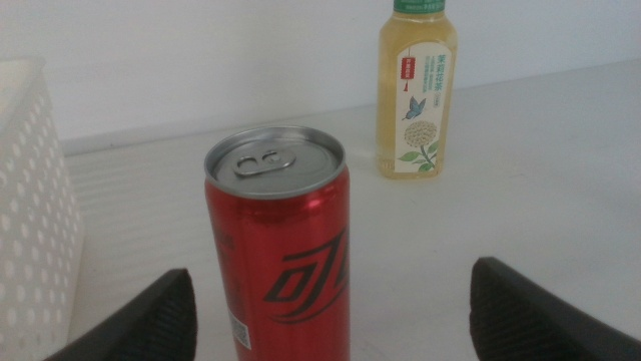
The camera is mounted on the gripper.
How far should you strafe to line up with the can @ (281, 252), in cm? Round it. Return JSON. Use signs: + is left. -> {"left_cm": 2}
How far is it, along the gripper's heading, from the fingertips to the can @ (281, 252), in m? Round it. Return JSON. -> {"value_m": 0.04}
